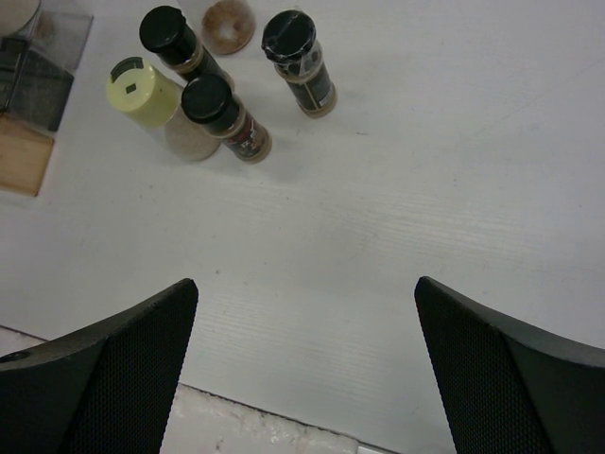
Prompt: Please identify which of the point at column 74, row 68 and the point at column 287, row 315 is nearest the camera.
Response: The point at column 287, row 315.

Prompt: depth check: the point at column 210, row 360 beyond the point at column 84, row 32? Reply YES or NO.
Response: NO.

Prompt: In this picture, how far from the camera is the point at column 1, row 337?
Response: 408 mm.

